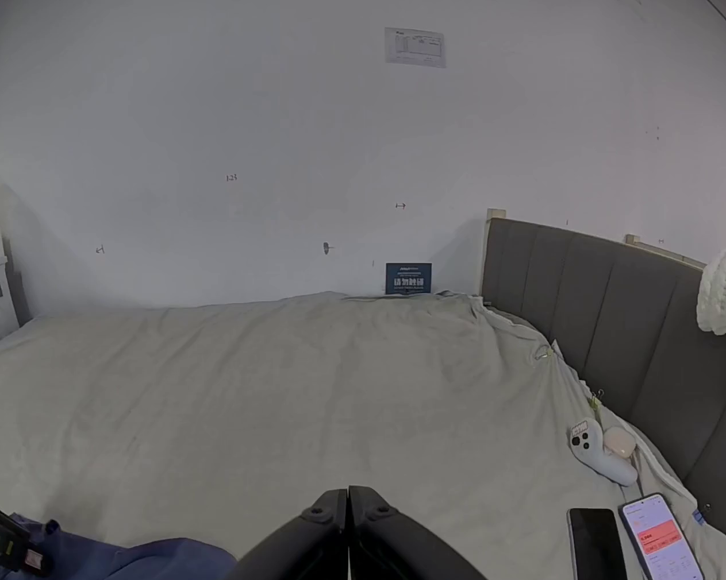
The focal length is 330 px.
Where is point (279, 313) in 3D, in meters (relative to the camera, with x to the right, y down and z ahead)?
(-0.264, 0.071, 1.007)

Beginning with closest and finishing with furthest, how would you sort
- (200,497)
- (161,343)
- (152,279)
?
(200,497) → (161,343) → (152,279)

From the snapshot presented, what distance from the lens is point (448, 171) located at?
1173mm

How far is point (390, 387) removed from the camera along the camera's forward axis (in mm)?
586

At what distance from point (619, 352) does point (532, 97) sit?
113.3 cm

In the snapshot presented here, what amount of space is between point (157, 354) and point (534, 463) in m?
0.850

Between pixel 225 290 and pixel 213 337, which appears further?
pixel 225 290

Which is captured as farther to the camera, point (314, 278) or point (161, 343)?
point (314, 278)

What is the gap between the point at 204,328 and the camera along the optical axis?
89.3 centimetres

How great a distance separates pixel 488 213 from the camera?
1.163 m

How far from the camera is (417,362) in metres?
0.674

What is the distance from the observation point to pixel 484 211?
1.222m

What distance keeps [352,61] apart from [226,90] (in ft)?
1.529

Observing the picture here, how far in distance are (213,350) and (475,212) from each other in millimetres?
1037

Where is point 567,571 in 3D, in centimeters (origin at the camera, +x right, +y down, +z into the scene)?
(23.5, 29.5, 21.8)

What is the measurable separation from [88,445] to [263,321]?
0.600 meters

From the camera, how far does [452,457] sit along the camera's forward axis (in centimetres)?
41.1

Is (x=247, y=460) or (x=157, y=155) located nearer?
(x=247, y=460)

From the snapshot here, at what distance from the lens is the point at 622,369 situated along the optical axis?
0.457 metres

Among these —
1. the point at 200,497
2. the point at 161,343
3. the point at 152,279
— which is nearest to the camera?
the point at 200,497

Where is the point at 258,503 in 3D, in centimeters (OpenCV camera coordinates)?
(-13.2, 26.2, 33.3)

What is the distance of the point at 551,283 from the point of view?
2.378 feet

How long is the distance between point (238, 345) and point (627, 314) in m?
0.846
